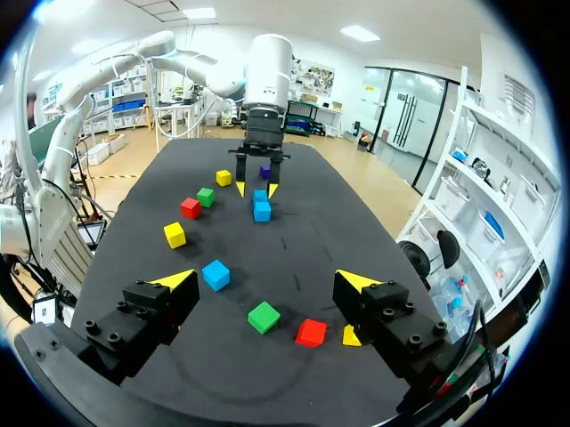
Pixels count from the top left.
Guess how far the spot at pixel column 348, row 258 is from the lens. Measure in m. 0.347 m
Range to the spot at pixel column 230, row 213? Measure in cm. 40.5 cm
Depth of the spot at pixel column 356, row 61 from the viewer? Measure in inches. 135.4 in
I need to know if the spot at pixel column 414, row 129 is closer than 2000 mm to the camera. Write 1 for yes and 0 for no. 0
